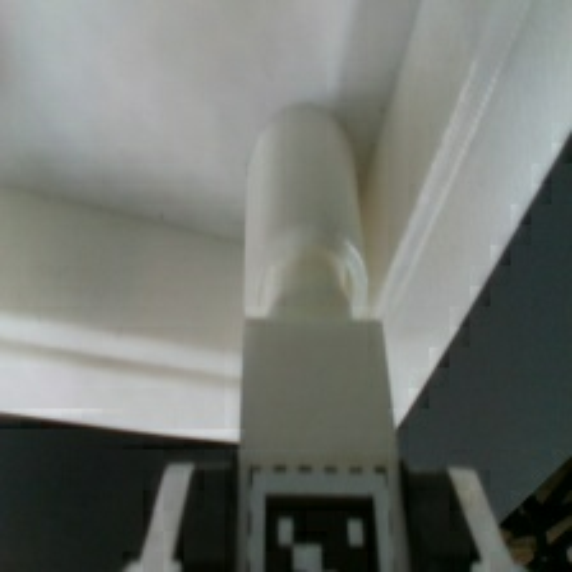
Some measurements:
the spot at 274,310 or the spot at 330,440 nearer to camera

spot at 330,440

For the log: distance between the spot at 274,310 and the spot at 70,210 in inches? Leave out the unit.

2.8

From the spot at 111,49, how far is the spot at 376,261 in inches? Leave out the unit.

3.1

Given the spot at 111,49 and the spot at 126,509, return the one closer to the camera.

spot at 111,49

